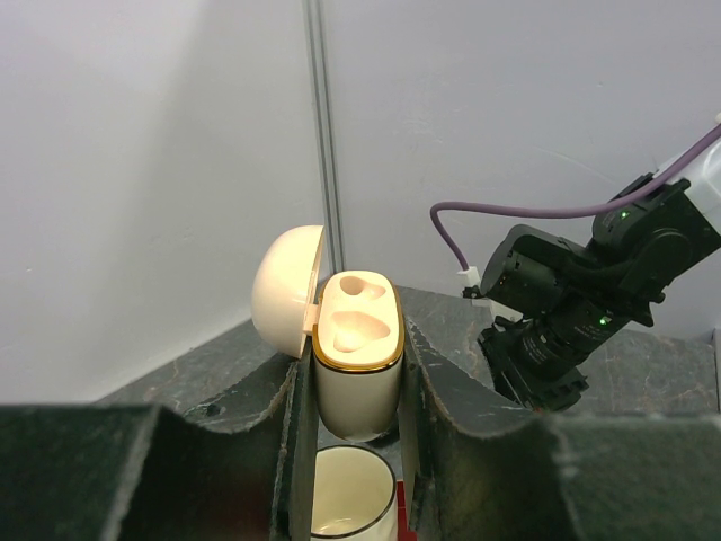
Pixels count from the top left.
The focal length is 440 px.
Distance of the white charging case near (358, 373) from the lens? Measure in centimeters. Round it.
about 10 centimeters
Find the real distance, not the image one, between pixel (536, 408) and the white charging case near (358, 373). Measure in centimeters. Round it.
about 36 centimeters
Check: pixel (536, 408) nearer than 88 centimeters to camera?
yep
